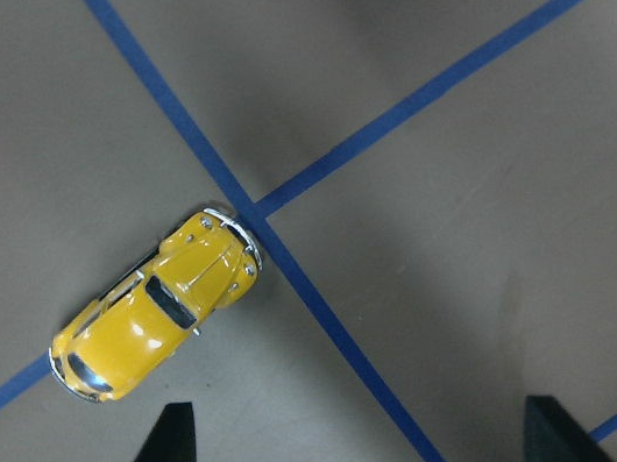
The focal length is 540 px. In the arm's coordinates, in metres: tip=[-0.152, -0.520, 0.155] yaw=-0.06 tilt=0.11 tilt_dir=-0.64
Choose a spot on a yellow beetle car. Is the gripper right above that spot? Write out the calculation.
Yellow beetle car: at (205, 265)
Going straight down, the gripper lands at: (313, 279)
Offset right in the image ≈ -0.055 m
Offset up in the image ≈ 0.018 m
Image right, in the arm's axes = (cos(yaw), sin(yaw)) = (cos(-0.06), sin(-0.06)) = (0.998, -0.060)
Image up, in the arm's axes = (-sin(yaw), cos(yaw)) = (0.060, 0.998)
Move = offset right * image right + offset up * image up = -0.055 * (0.998, -0.060) + 0.018 * (0.060, 0.998) = (-0.054, 0.021) m
Goal = tip + move = (-0.152, -0.520) + (-0.054, 0.021) = (-0.206, -0.499) m
Distance to move = sqrt((-0.054)^2 + 0.021^2) = 0.058 m
Lined up (within 0.02 m)? 0.058 >= 0.02, so no
